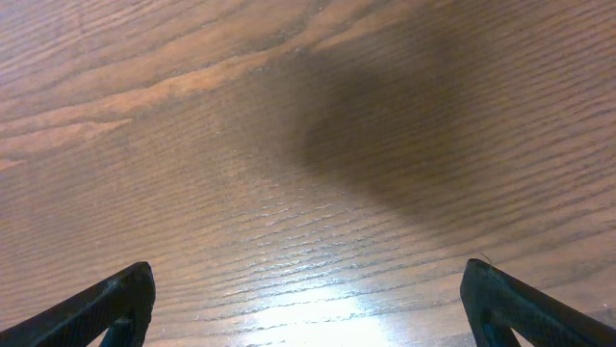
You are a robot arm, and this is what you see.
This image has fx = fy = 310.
Question: Hey, which is nearer the camera, point [168, 170] or point [503, 124]?
Answer: point [503, 124]

Question: What's the camera depth reading for point [603, 144], in inches? Roughly is fine. Leave out the unit.
Answer: 6

Question: how far apart point [287, 128] and point [168, 170]
I need it in inches. Roughly is fine. Leave out the unit.
Answer: 3

Question: I'd like the distance from the camera to point [333, 42]. I need it in inches. Roughly is fine. Leave out the unit.
Answer: 8

